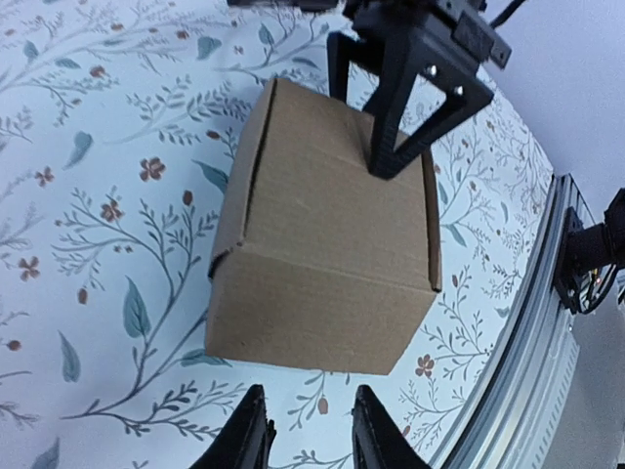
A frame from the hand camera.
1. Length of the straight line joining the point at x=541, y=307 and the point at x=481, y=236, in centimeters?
13.1
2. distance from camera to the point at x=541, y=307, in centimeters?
31.5
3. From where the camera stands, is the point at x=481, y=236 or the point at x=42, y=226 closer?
point at x=42, y=226
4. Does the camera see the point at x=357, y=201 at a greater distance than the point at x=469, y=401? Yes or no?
No.
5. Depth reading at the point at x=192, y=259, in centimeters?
17.7
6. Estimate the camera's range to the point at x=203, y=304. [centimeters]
17.1
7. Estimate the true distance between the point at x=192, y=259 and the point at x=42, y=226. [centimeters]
9.1
